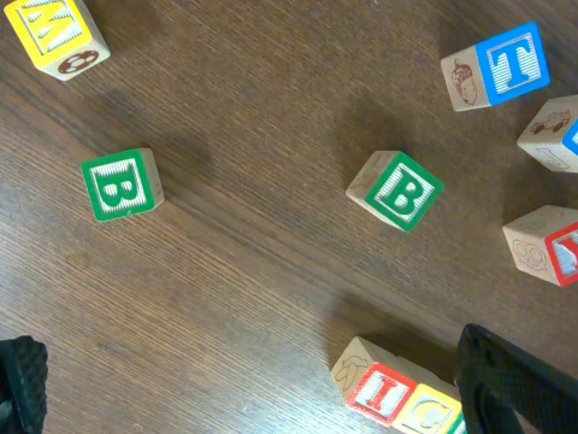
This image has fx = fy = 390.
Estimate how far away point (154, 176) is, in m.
0.205
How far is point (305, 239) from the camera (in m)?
0.226
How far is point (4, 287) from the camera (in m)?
0.226
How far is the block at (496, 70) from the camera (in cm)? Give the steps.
Actual size ≈ 3.0 cm
Edges: (485, 41), (508, 99)
Size in the image = √((508 - 485)² + (99 - 41)²) = 62 px
Depth = focal length × actual size / size in the image = 390 × 3.0 / 62 = 18.9 cm
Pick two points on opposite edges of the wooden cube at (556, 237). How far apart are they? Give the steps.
Actual size ≈ 4.5 cm
Edges: (544, 206), (573, 281)
Size in the image = √((573 - 544)² + (281 - 206)²) = 80 px
